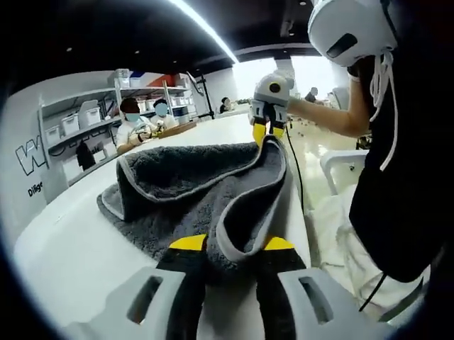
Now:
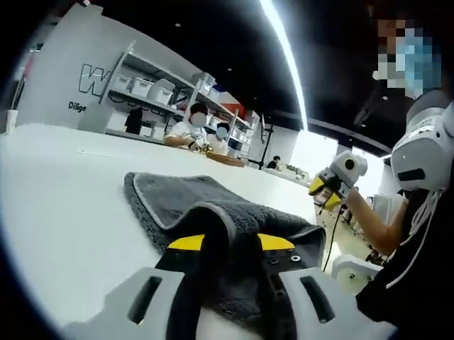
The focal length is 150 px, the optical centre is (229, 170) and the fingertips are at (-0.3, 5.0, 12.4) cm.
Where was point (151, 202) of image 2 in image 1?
[119, 208]
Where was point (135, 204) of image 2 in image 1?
[111, 219]
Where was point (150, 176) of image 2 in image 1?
[114, 186]
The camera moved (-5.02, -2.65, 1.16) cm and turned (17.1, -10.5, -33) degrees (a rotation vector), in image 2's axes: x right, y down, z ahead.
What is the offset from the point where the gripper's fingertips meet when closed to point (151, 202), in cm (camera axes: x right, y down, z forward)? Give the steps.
Same point in image 1: (119, 208)
Lens distortion: too large to triangulate
Depth ≈ 19.8 cm
Right of the camera ≈ -11.6 cm
Down from the camera ≈ 4.9 cm
Offset = (right, down, depth) − fingertips = (-11.6, 4.9, 19.8) − (-0.3, 5.0, 12.4) = (-11.3, -0.1, 7.4) cm
Would the fingertips close on that exact spot? no
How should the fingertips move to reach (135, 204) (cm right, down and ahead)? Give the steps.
Same point in image 1: (111, 219)
Lens distortion: too large to triangulate
Depth ≈ 18.5 cm
Right of the camera ≈ -13.9 cm
Down from the camera ≈ 5.0 cm
Offset = (right, down, depth) − fingertips = (-13.9, 5.0, 18.5) − (-0.3, 5.0, 12.4) = (-13.6, 0.0, 6.1) cm
Would the fingertips close on that exact spot? no
